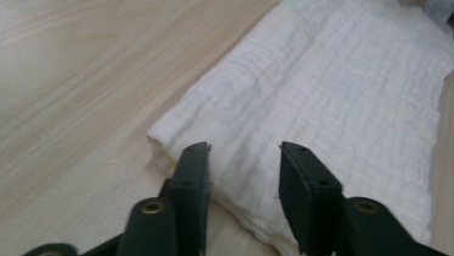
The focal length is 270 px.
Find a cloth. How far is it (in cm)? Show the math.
Position in the image: (340, 92)
Edges: (235, 46), (431, 196)
Apparent size = sqrt((431 - 235)**2 + (196 - 46)**2) = 247 px
Actual size ~ 14.7 cm
Depth = focal length * actual size / apparent size = 270 * 14.7 / 247 = 16.1 cm
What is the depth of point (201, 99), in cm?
11.3
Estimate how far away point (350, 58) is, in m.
0.197
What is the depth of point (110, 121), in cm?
13.2
